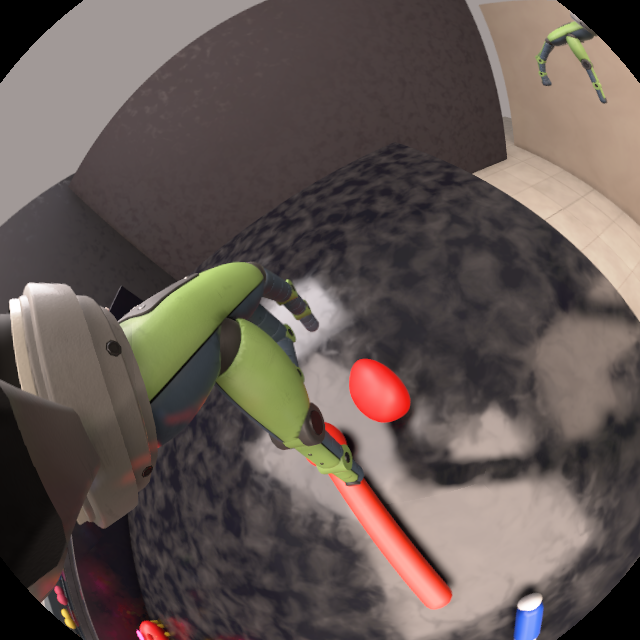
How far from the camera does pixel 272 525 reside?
0.238 m

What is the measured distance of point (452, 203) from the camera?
36.9cm

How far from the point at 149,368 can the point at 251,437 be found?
13.26 inches

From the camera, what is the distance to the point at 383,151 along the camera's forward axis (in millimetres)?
610

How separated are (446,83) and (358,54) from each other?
633mm

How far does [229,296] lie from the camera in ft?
0.280

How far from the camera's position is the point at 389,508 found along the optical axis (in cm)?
19.7

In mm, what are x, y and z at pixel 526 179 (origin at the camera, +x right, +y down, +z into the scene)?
(1582, -1076, 1120)

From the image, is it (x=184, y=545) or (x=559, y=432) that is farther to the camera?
(x=184, y=545)

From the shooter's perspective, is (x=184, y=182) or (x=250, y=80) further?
(x=184, y=182)

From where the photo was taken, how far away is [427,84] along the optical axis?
874 millimetres

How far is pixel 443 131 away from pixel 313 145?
0.939 m

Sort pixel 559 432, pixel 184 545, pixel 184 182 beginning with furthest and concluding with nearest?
pixel 184 182
pixel 184 545
pixel 559 432

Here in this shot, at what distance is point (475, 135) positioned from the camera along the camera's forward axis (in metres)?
1.156

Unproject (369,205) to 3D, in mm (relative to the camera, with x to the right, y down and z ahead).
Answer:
(110, -254, 482)

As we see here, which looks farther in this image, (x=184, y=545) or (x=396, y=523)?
(x=184, y=545)

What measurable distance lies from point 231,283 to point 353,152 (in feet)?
5.081

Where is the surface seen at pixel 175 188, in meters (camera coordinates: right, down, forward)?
(-0.879, -0.800, 1.121)

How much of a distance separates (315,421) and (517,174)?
2243 mm

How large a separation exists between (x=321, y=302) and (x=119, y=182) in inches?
62.24

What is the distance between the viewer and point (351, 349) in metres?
0.328

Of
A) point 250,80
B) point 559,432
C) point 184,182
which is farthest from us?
point 184,182

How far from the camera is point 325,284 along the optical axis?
41.9cm
